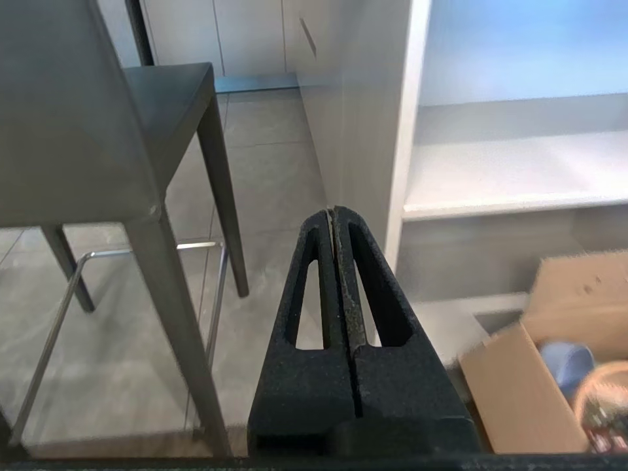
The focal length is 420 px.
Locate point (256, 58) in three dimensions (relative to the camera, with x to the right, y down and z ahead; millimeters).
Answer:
(-279, -860, 2036)

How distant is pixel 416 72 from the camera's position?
41.9 centimetres

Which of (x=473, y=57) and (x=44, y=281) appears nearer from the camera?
(x=473, y=57)

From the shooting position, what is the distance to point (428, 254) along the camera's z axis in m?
0.970

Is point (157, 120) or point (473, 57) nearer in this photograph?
point (157, 120)

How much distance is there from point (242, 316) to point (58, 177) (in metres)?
0.658

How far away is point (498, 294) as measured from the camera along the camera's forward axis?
86.6cm

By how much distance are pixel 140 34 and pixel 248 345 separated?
1.640 m

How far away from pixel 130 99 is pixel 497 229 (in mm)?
882

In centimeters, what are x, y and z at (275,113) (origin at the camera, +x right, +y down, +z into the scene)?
(-17.5, -55.4, 191.2)

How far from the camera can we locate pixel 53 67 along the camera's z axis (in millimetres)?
318

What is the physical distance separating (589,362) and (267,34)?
184.9 centimetres

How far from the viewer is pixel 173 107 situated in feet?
1.806

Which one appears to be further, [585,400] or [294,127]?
[294,127]

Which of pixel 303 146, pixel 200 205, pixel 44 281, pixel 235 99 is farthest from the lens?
pixel 235 99

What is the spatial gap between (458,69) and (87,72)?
64.4cm

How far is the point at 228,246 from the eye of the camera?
36.41 inches

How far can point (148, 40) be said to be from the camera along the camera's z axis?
1.943 meters

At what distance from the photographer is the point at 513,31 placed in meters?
0.730

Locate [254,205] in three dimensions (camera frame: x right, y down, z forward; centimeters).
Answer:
(-19.3, -9.8, 135.1)

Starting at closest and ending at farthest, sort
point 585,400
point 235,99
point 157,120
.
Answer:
point 157,120
point 585,400
point 235,99

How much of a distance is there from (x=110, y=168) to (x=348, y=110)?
0.464 m

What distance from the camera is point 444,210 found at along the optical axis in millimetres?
537
